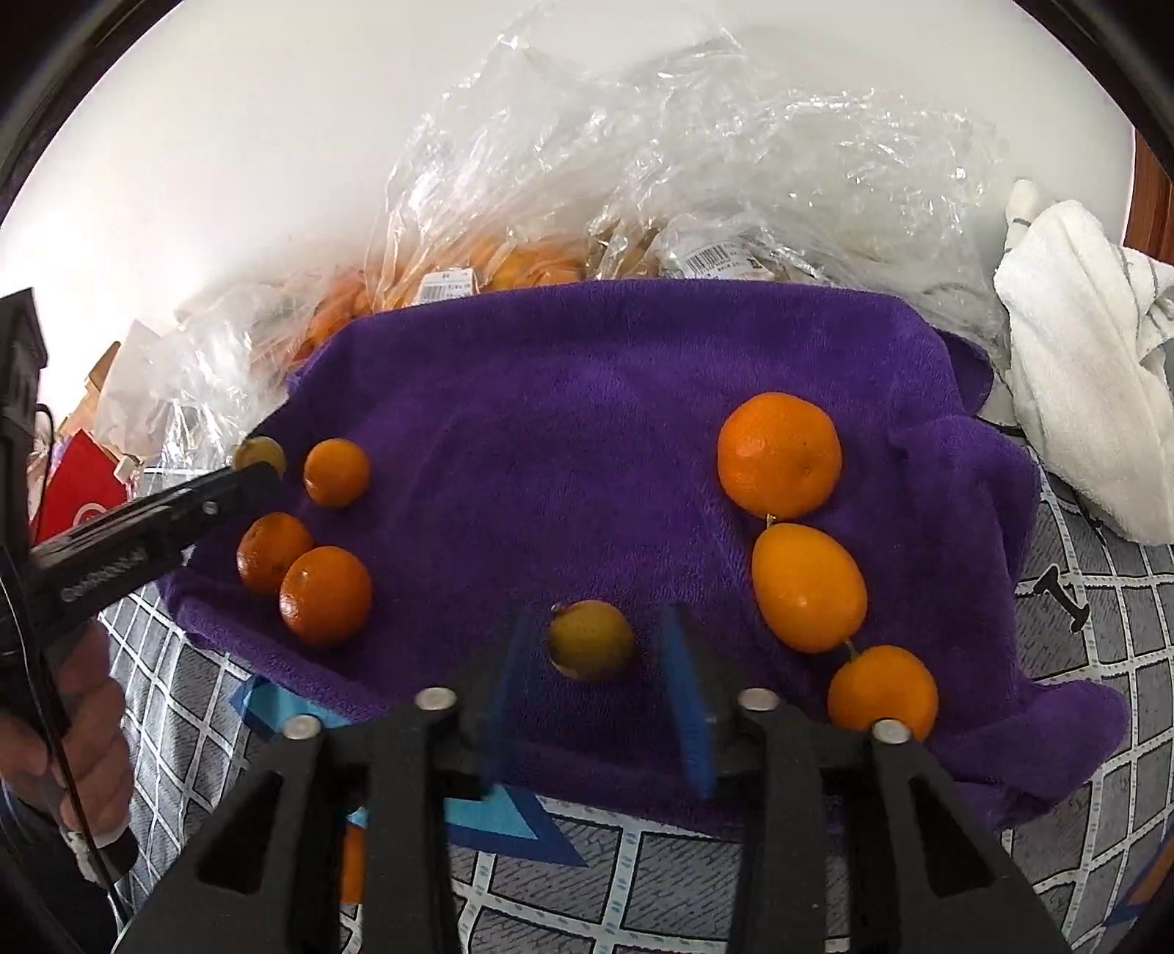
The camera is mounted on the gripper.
Query: To set a sponge in the same half of the image as the orange seen at <780, 461>, should the robot put it in the left or right half?
Result: Right
Query: With x counting up from the image's left edge, would assigning the orange seen at <780, 461>'s x to the yellowish fruit seen at <588, 637> by mistake give an x that is too large or too small?
Result: Too large
